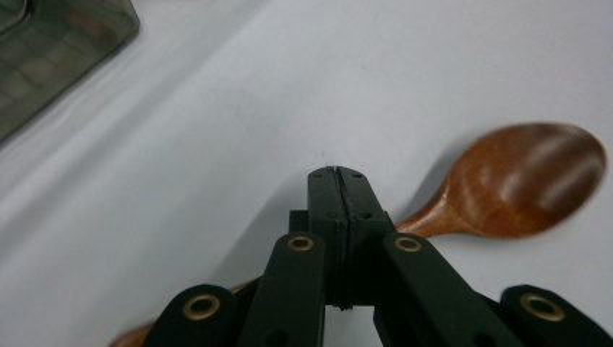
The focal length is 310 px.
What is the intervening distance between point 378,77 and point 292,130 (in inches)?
1.99

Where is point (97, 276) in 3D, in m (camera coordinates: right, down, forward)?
(-0.068, 0.034, 0.102)

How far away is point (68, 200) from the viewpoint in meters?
0.110

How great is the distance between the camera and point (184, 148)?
0.403ft

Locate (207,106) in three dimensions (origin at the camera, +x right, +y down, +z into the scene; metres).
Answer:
(-0.042, -0.028, 0.131)

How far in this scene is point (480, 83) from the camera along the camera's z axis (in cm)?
15.3

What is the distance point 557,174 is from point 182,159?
0.476 feet

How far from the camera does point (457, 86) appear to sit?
0.494ft

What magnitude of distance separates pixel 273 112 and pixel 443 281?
96 mm

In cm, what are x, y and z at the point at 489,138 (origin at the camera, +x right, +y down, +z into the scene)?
(7.4, -1.4, 12.6)

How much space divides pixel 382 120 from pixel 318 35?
0.054 metres

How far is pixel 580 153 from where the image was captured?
0.123 metres

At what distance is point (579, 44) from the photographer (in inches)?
6.77

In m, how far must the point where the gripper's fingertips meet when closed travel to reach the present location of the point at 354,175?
0.019

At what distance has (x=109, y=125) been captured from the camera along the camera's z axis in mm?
123

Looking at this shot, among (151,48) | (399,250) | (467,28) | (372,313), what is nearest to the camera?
(399,250)

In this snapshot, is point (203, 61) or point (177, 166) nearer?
point (177, 166)

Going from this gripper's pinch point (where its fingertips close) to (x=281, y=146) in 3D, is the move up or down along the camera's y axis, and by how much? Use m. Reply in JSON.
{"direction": "up", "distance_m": 0.018}

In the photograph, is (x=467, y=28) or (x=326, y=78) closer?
(x=326, y=78)

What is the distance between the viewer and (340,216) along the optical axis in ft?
0.257

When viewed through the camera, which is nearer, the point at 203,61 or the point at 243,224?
the point at 243,224

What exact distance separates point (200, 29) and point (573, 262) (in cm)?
18.7

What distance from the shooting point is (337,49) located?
151mm

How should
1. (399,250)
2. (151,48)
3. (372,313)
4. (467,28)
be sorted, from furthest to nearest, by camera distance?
(467,28), (151,48), (372,313), (399,250)

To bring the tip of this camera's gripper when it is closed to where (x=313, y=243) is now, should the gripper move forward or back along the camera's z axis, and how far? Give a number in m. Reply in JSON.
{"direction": "back", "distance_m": 0.042}

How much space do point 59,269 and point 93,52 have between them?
0.084 meters

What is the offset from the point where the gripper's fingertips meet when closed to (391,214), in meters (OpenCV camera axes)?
(0.023, 0.008, 0.008)
